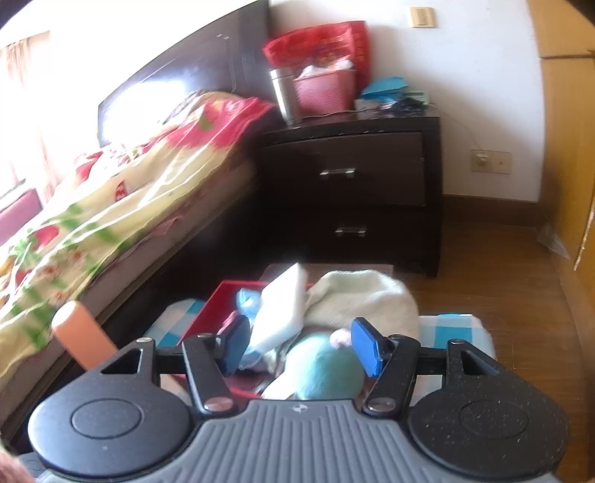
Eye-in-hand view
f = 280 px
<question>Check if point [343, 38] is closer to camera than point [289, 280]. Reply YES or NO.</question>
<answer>NO</answer>
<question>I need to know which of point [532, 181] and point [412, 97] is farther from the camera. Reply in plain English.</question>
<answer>Farther: point [532, 181]</answer>
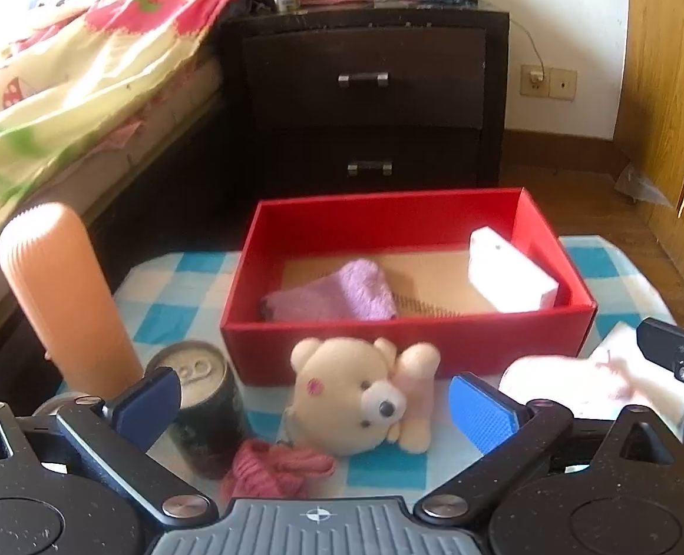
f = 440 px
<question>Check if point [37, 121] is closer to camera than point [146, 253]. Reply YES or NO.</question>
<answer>YES</answer>
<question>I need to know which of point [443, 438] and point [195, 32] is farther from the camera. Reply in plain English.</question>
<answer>Farther: point [195, 32]</answer>
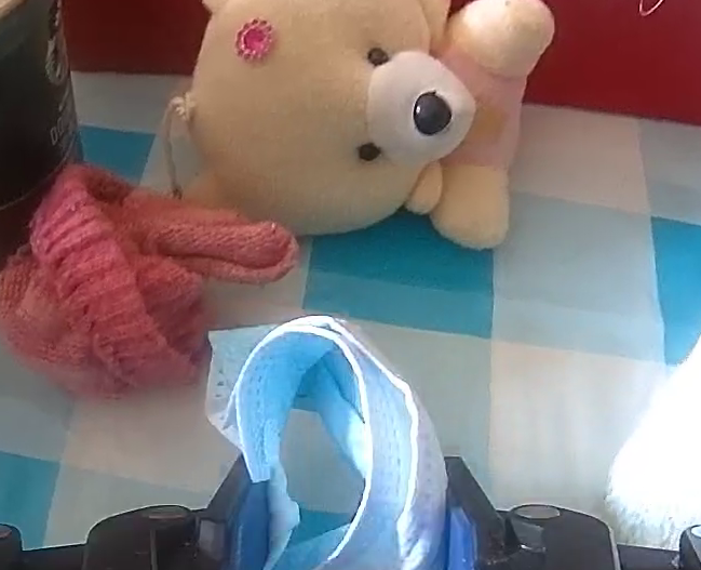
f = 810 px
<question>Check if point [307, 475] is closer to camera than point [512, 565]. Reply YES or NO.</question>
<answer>NO</answer>
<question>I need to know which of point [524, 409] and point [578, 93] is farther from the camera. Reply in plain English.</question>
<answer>Farther: point [578, 93]</answer>
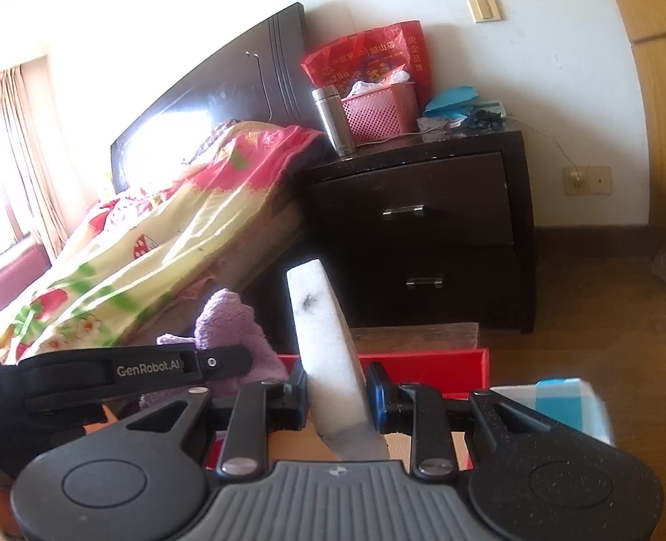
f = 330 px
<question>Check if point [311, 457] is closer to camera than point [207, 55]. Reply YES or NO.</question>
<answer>YES</answer>
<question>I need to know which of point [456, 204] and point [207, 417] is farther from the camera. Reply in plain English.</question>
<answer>Farther: point [456, 204]</answer>
